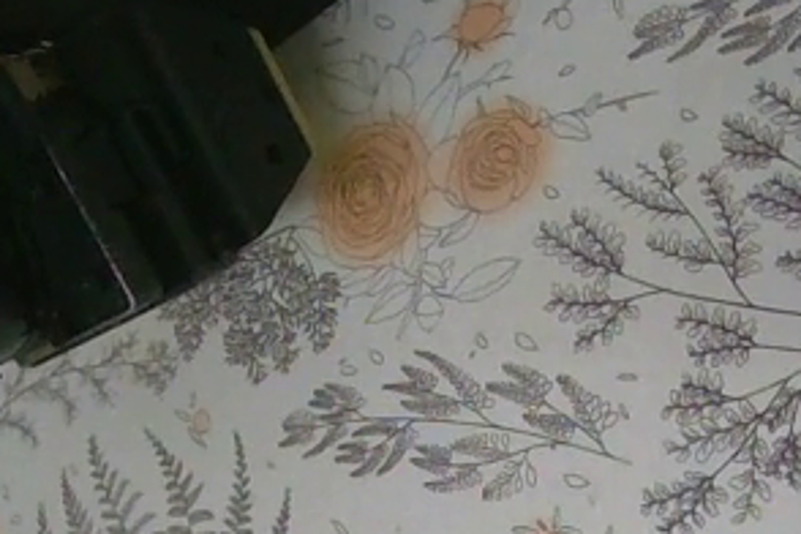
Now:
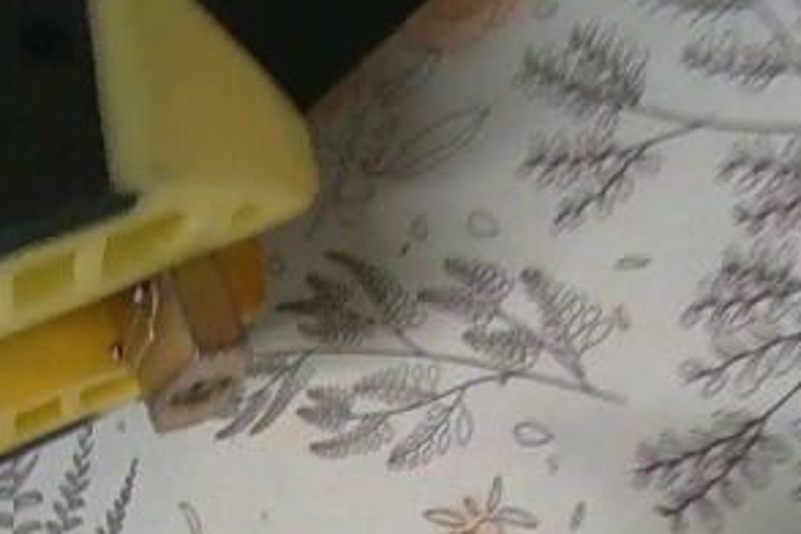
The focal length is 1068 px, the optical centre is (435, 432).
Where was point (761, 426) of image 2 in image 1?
[711, 481]
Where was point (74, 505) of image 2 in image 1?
[243, 520]
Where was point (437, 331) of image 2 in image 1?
[504, 411]
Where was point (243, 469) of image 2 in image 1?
[376, 498]
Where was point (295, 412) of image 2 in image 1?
[409, 461]
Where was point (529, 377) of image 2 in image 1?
[570, 445]
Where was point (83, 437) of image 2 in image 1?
[239, 471]
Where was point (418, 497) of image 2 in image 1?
[506, 518]
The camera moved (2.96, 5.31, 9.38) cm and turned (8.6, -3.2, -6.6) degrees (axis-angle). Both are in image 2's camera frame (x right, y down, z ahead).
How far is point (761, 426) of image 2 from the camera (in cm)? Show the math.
In image 1: (711, 481)
Lens distortion: small
Corrected for the turn = (711, 481) rotated by (-8.6, 3.2, 6.6) degrees = (765, 682)
Shift in y = 682 - 426 = 256 px
Pixels from centre = 682 - 432 = 250 px
Depth = (focal length * move down - pixels from centre * move ahead) / shift = (1068 * 5.31 - 250 * 9.38) / 256 = (5671.08 - 2345) / 256 = 3326.08 / 256 = 13.0 cm
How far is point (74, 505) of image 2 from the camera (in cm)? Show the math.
In image 1: (243, 520)
Lens distortion: small
Corrected for the turn = (243, 520) rotated by (-8.6, 3.2, 6.6) degrees = (282, 663)
Shift in x = 282 - 74 = 208 px
Pixels from centre = 282 - 435 = -153 px
Depth = (focal length * move right - pixels from centre * move ahead) / shift = (1068 * 2.96 - (-153) * 9.38) / 208 = (3161.28 - (-1435.14)) / 208 = 4596.42 / 208 = 22.1 cm
